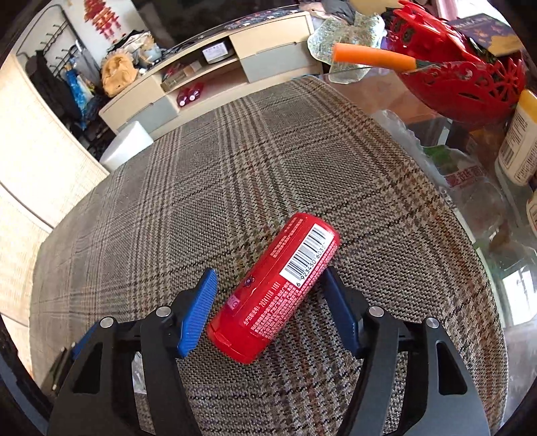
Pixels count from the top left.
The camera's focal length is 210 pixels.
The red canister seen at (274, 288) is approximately 3.3 cm in width.
